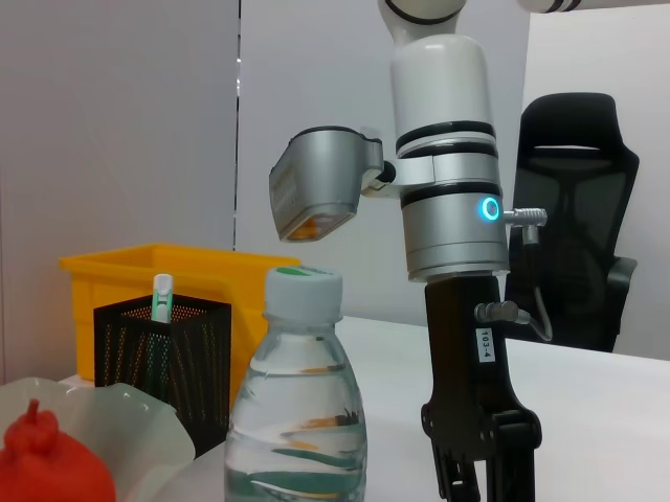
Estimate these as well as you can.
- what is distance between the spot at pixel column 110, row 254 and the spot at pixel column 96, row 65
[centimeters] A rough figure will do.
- 20 cm
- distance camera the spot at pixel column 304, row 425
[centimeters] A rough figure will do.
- 24 cm
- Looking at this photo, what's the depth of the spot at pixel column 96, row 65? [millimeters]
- 676 mm
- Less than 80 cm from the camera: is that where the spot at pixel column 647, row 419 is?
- yes
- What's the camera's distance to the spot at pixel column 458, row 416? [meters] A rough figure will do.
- 0.35 m
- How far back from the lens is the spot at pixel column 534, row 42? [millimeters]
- 2283 mm
